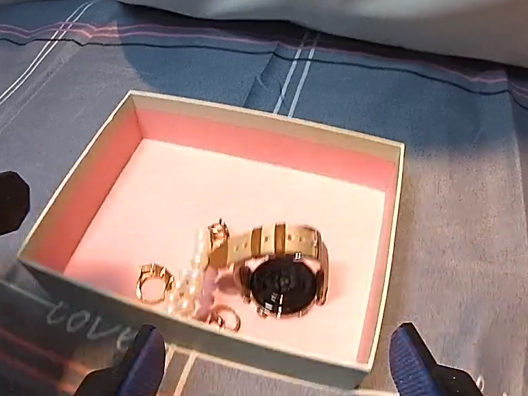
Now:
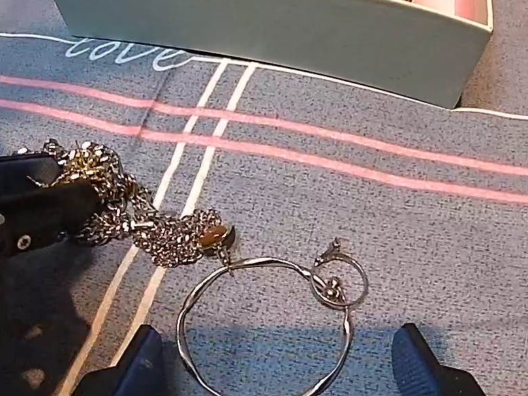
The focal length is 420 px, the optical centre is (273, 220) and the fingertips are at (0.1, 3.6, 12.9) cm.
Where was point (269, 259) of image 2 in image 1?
out of view
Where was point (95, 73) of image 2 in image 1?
[71, 345]
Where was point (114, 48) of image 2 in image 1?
[85, 321]
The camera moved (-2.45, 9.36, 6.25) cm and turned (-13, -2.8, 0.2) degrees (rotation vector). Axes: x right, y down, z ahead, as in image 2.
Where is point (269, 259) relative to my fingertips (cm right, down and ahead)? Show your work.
In image 1: out of view, so can't triangulate
Depth: about 14.2 cm
Right of the camera = (x - centre x) * depth / focal length = (269 - 273) * 14.2 / 420 = -0.1 cm
Down from the camera = (y - centre y) * depth / focal length = (259 - 220) * 14.2 / 420 = 1.3 cm
Offset = (right, down, depth) - fingertips = (-0.1, 1.3, 14.2) - (0.1, 3.6, 12.9) = (-0.2, -2.3, 1.3) cm
Is that point where the fingertips would close? no
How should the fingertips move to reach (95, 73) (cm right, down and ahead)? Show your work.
In image 1: (71, 345)
Lens distortion: too large to triangulate
Depth: about 18.0 cm
Right of the camera: about -8.5 cm
Down from the camera: about -7.0 cm
Offset = (right, down, depth) - fingertips = (-8.5, -7.0, 18.0) - (0.1, 3.6, 12.9) = (-8.6, -10.6, 5.1) cm
Is that point where the fingertips would close? no
